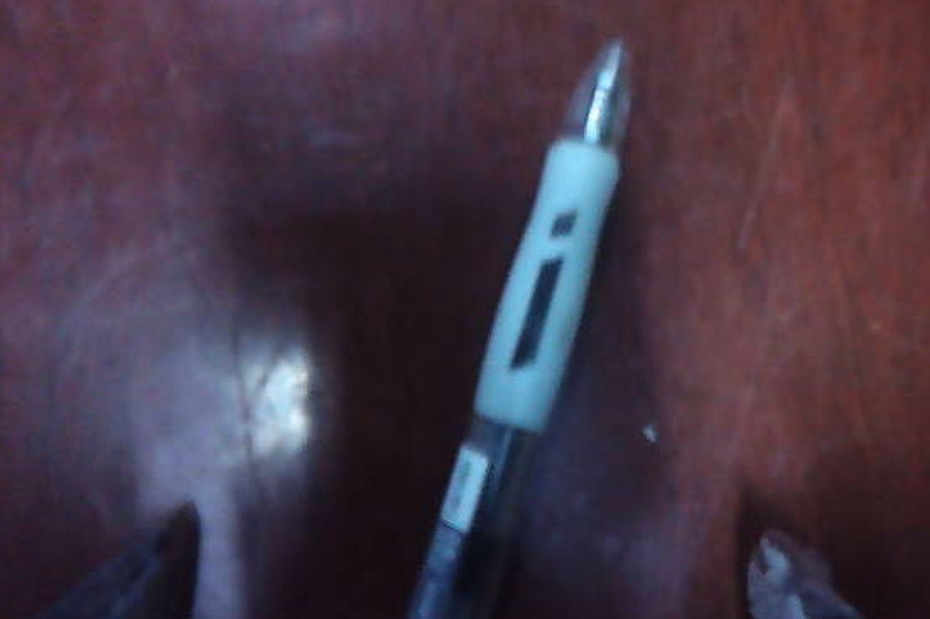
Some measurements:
Where is the ballpoint located at column 542, row 304 vertically relative to where my hand is pointing, in the wrist camera image? (in cm) Use a full sentence.
Viewed through the wrist-mounted camera, the ballpoint located at column 542, row 304 is displaced vertically from the gripper's boresight by 2.5 cm up.
how far is the white label located at column 470, row 471 away from the gripper tips
(in cm) Use a full sentence.
Measured from the fingertips, the white label located at column 470, row 471 is 1.2 cm away.
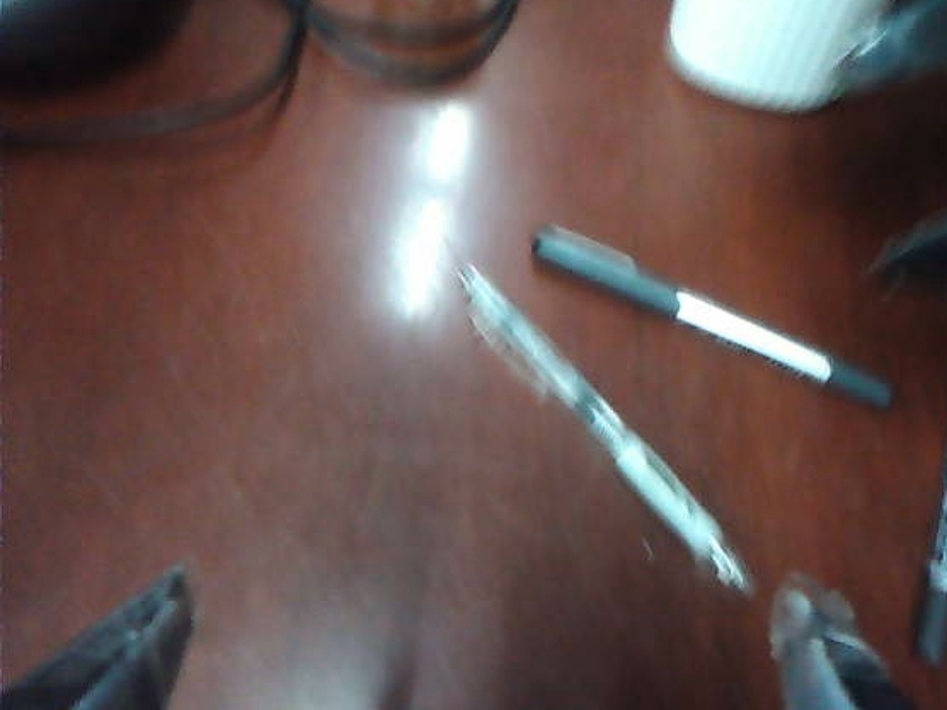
how far is the grey-barrelled pen located at column 576, row 254 away from the gripper tips
(in cm) Use a full sentence.
Measured from the fingertips, the grey-barrelled pen located at column 576, row 254 is 20.0 cm away.
